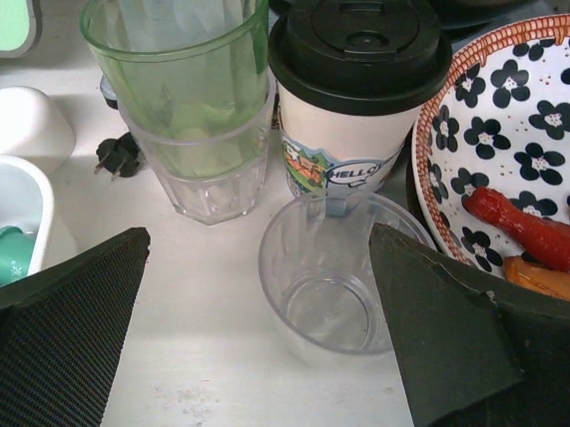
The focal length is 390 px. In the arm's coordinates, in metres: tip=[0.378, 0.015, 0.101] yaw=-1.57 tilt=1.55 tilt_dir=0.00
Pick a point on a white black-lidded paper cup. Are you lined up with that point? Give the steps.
White black-lidded paper cup: at (355, 98)
Going straight down, the gripper lands at: (255, 322)
Error right in the picture: about 0.047 m
Error up in the picture: about 0.056 m
Picture right, in the arm's axes = (cos(yaw), sin(yaw)) = (cos(-1.57), sin(-1.57)) = (0.001, -1.000)
Picture up, in the arm's axes = (-sin(yaw), cos(yaw)) = (1.000, 0.001)
Move = error right * picture right + error up * picture up = 0.047 * (0.001, -1.000) + 0.056 * (1.000, 0.001) = (0.056, -0.047) m
Goal = tip + move = (0.378, 0.015) + (0.056, -0.047) = (0.434, -0.032) m
Distance to move = sqrt(0.056^2 + (-0.047)^2) = 0.073 m
Lined up (within 0.02 m)? 0.073 >= 0.02, so no
